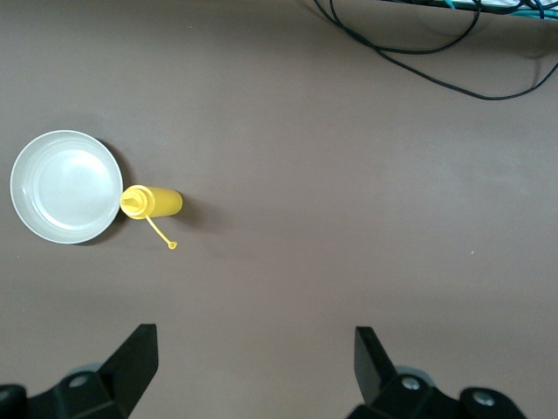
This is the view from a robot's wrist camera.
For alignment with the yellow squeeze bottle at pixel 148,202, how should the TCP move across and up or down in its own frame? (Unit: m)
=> You'd move 0.169 m to the left and 0.036 m up.
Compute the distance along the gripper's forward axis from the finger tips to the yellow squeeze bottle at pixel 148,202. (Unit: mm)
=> 307 mm.
